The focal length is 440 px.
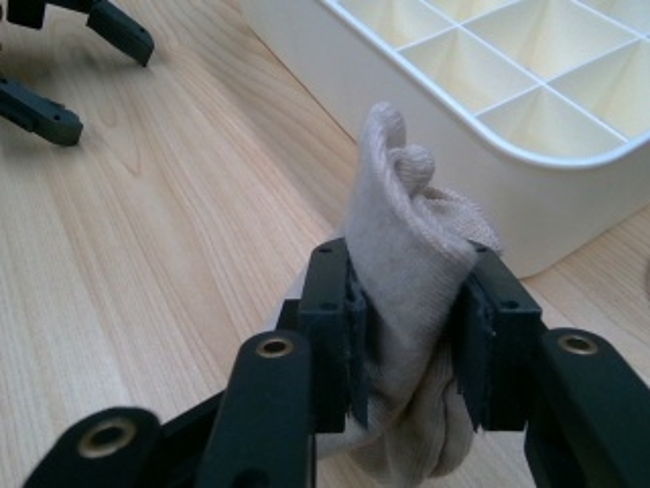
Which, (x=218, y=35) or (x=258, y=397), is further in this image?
(x=218, y=35)

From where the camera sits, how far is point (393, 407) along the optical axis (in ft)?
0.297

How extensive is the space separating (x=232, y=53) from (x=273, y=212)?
14.8cm

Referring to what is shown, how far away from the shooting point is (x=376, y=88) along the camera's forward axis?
0.179m

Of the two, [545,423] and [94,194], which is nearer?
[545,423]

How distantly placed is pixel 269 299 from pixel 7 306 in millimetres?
117

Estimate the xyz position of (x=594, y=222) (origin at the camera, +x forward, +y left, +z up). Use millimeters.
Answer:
(165, -106, 8)

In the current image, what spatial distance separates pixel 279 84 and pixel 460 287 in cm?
23.3

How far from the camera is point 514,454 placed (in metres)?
0.146

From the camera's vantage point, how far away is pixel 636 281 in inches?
6.97

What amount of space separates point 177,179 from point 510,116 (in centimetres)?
16.9

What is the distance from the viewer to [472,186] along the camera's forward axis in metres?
0.150

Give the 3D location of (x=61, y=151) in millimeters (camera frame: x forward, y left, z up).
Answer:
(264, 150, 53)

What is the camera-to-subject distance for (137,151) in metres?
0.257

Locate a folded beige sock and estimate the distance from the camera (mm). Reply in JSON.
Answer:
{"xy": [409, 253], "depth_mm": 82}

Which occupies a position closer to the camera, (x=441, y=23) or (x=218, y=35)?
(x=441, y=23)

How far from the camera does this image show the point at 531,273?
0.580 ft

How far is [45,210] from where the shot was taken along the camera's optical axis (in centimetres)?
23.7
